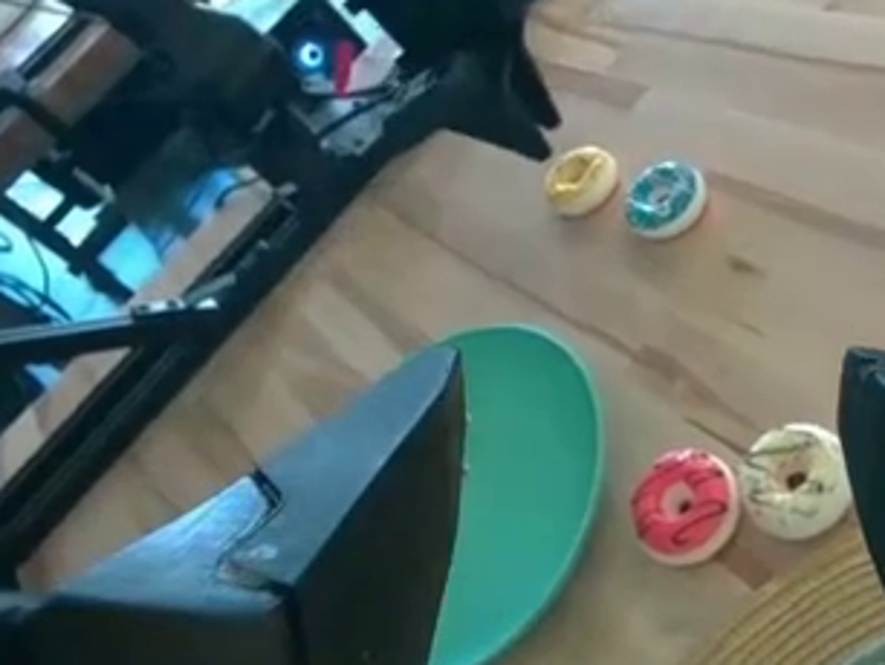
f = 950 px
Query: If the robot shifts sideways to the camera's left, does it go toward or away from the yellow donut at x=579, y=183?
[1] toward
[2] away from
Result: [2]
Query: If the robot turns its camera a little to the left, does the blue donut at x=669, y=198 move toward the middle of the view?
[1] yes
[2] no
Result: [2]
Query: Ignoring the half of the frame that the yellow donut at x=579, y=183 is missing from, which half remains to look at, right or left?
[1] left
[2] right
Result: [2]
